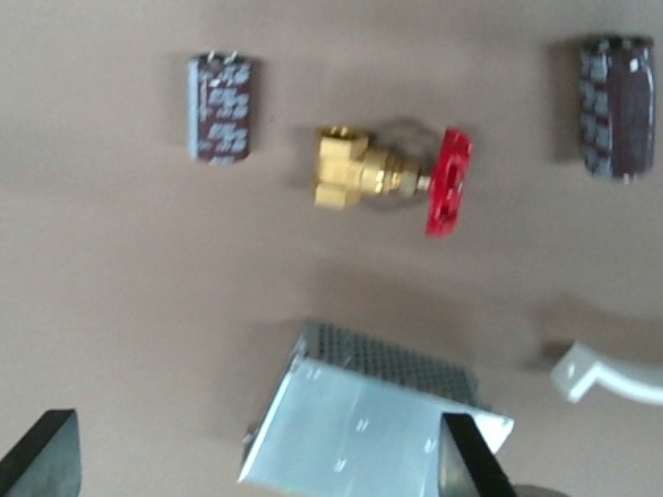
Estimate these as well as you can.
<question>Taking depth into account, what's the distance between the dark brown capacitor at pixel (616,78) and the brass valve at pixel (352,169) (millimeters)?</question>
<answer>124 millimeters</answer>
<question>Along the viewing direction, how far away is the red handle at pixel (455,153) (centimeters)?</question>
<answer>27.1 centimeters</answer>
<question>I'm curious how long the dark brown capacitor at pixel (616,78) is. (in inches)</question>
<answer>2.6 inches</answer>
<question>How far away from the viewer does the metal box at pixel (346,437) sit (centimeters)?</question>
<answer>34.5 centimeters</answer>
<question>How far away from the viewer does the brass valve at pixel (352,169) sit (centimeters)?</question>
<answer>29.2 centimeters</answer>
